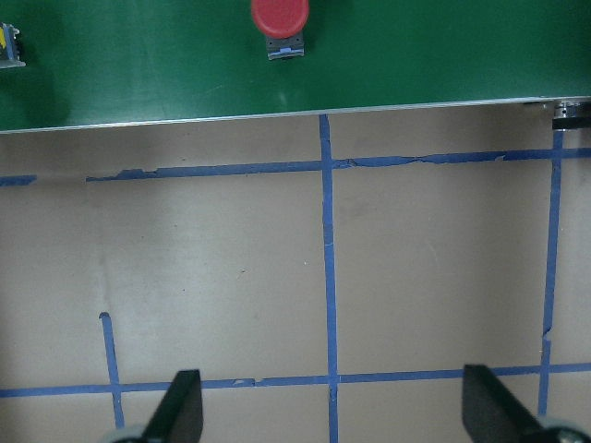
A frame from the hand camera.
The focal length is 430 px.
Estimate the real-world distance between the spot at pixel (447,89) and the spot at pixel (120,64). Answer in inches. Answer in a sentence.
The segment joining the spot at pixel (447,89) and the spot at pixel (120,64) has a length of 10.8 inches.
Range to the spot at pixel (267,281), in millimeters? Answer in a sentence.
The camera sees the spot at pixel (267,281) at a depth of 459 millimeters.
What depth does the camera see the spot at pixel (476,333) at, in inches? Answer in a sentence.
In camera coordinates, the spot at pixel (476,333) has a depth of 18.5 inches.
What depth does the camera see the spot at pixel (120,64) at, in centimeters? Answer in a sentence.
Seen from the camera, the spot at pixel (120,64) lies at a depth of 35.8 centimeters.
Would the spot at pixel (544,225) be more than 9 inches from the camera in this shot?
yes
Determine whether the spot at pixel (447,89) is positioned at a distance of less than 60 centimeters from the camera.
yes
